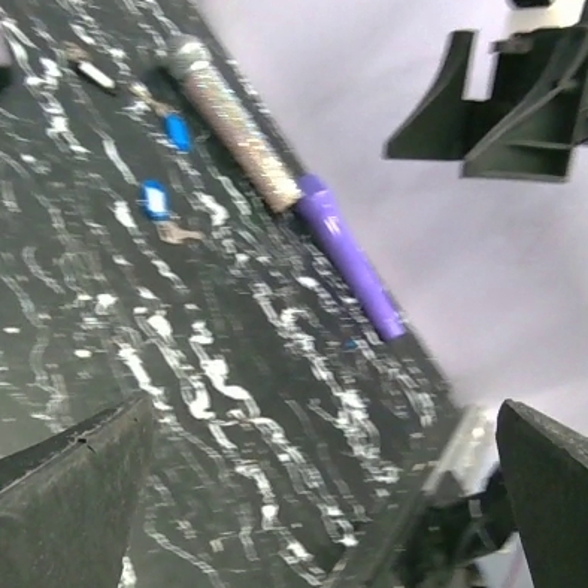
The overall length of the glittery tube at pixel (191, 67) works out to 22.4 centimeters.
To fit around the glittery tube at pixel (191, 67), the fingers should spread 4.4 centimeters.
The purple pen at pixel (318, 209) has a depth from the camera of 73.0 centimeters.
